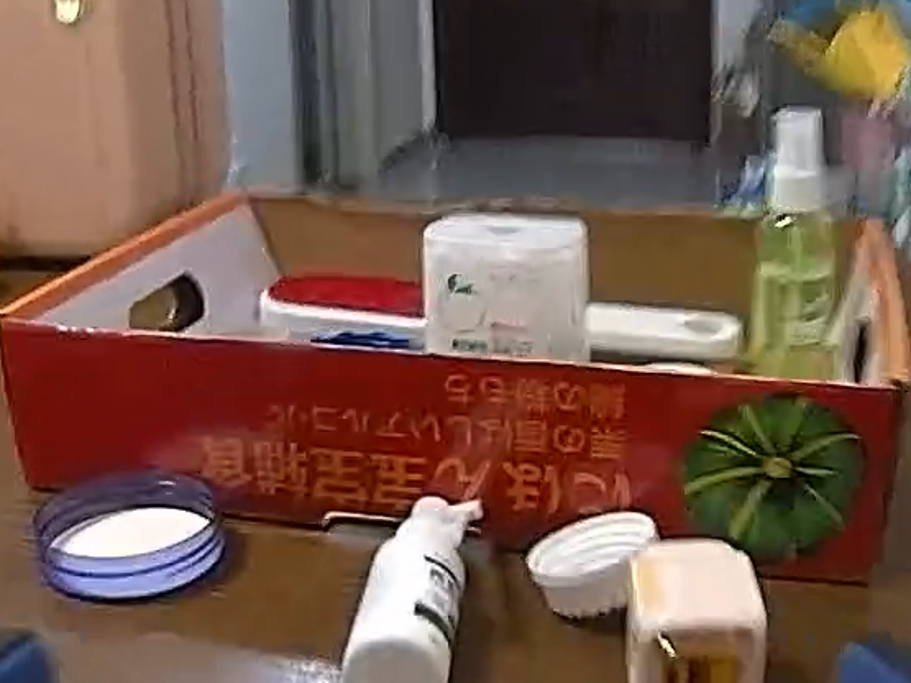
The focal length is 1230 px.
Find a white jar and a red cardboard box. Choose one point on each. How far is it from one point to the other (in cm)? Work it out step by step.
White jar: at (506, 284), depth ≈ 47.3 cm
Red cardboard box: at (448, 445), depth ≈ 39.6 cm
Gap in the image plane ≈ 6.1 cm
Depth gap = 47.3 - 39.6 = 7.7 cm
Straight-line distance = sqrt(gap in the image plane^2 + depth gap^2) = sqrt(6.1^2 + 7.7^2) = 9.8 cm
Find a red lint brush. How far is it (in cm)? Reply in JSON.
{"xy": [342, 301], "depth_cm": 58.4}
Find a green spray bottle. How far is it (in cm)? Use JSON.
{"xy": [793, 237], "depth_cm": 48.0}
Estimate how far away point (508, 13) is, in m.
4.835
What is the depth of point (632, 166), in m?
4.540
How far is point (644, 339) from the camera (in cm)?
54.6
